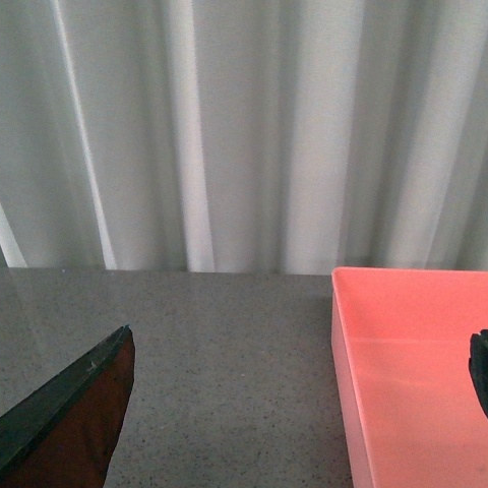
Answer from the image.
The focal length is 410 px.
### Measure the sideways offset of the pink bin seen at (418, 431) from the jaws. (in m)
0.147m right

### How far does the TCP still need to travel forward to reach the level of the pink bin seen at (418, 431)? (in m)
0.180m

